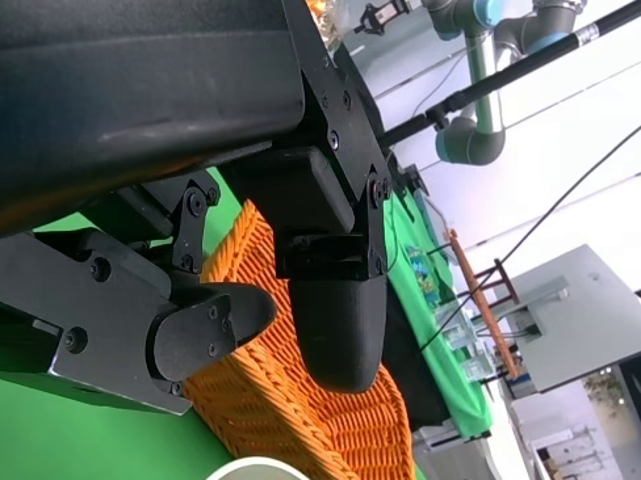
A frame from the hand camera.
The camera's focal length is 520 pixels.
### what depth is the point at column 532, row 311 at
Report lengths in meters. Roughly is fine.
1.6 meters, roughly.

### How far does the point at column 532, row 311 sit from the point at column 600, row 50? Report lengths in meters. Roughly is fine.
roughly 1.0 meters

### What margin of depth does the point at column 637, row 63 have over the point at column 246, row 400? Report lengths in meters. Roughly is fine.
Around 1.5 meters, I think.

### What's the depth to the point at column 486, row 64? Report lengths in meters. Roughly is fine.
Maybe 1.4 meters.

